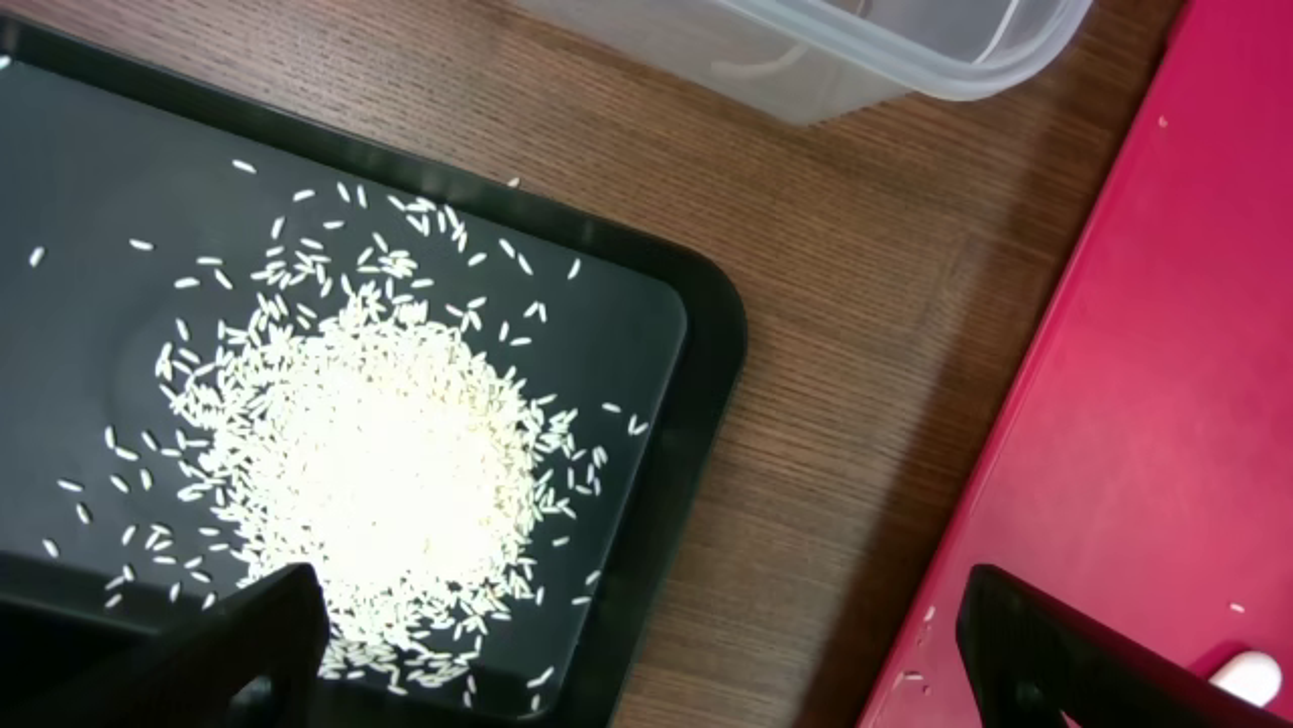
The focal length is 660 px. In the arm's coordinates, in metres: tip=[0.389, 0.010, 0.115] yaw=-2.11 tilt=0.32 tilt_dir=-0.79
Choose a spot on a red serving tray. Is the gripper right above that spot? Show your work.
Red serving tray: at (1128, 498)
Where the gripper would land: (613, 413)
Gap right in the picture ≈ 0.192 m
Gap up in the picture ≈ -0.035 m
Picture right, in the arm's axes = (cos(yaw), sin(yaw)) = (cos(-2.11), sin(-2.11)) = (-0.513, -0.858)
Picture up, in the arm's axes = (-sin(yaw), cos(yaw)) = (0.858, -0.513)
Move = gap right × picture right + gap up × picture up = 0.192 × (-0.513, -0.858) + (-0.035) × (0.858, -0.513) = (-0.129, -0.147) m
Target = tip + move = (0.389, 0.010) + (-0.129, -0.147) = (0.260, -0.137) m
Distance to move = √((-0.129)² + (-0.147)²) = 0.196 m
Lined up (within 0.02 m)? 0.196 ≥ 0.02, so no
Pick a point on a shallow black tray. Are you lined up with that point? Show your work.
Shallow black tray: at (702, 383)
Where the gripper would land: (613, 413)
Gap right in the picture ≈ 0.029 m
Gap up in the picture ≈ 0.010 m
Picture right, in the arm's axes = (cos(yaw), sin(yaw)) = (cos(-2.11), sin(-2.11)) = (-0.513, -0.858)
Picture up, in the arm's axes = (-sin(yaw), cos(yaw)) = (0.858, -0.513)
Move = gap right × picture right + gap up × picture up = 0.029 × (-0.513, -0.858) + 0.010 × (0.858, -0.513) = (-0.006, -0.030) m
Target = tip + move = (0.389, 0.010) + (-0.006, -0.030) = (0.383, -0.020) m
Distance to move = √((-0.006)² + (-0.030)²) = 0.031 m
Lined up (within 0.02 m)? 0.031 ≥ 0.02, so no
